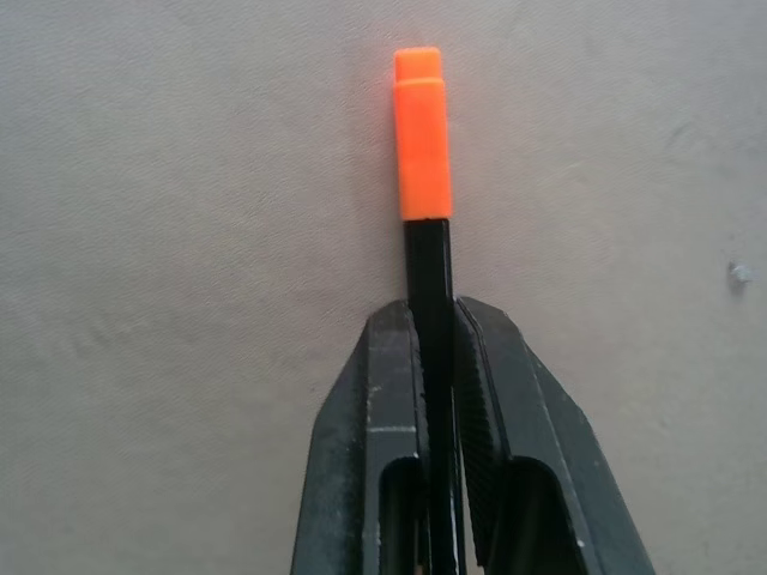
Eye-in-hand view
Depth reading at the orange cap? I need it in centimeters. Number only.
9.7
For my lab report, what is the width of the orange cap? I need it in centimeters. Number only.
1.1
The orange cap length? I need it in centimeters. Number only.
3.5
